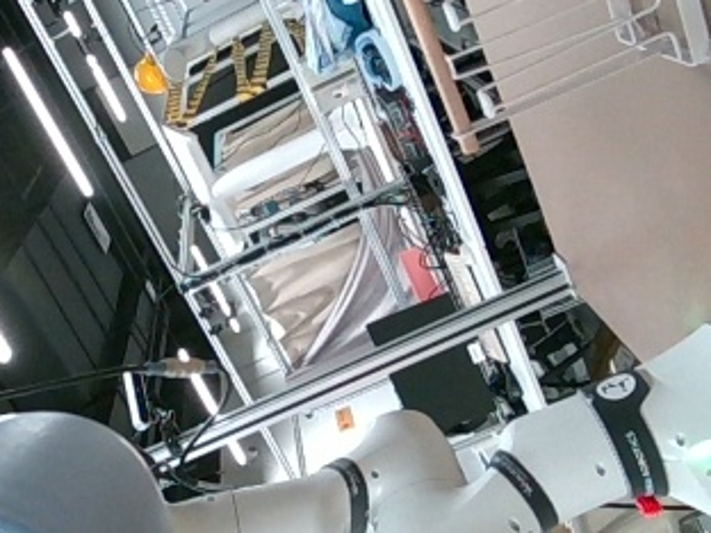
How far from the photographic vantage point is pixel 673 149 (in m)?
0.891

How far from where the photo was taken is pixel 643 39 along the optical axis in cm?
80.6

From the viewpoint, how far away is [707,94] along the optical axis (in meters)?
0.759

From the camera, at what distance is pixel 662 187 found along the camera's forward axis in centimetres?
96.5

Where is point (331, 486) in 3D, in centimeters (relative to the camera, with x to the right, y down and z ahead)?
(-2.4, 21.4, 85.3)

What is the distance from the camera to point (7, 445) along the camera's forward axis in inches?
5.93

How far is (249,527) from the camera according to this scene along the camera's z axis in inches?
31.91

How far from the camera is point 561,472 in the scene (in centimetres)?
88.3

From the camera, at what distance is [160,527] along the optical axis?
167 mm

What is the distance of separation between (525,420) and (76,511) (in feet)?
2.721

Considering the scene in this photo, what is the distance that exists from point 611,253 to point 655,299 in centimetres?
12.1

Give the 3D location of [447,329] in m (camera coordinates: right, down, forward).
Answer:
(0.163, 0.115, 1.633)

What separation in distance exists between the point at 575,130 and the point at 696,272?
296mm

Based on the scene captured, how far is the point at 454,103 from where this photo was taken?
0.760 metres

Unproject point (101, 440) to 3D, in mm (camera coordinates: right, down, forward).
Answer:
(-52, 36, 175)
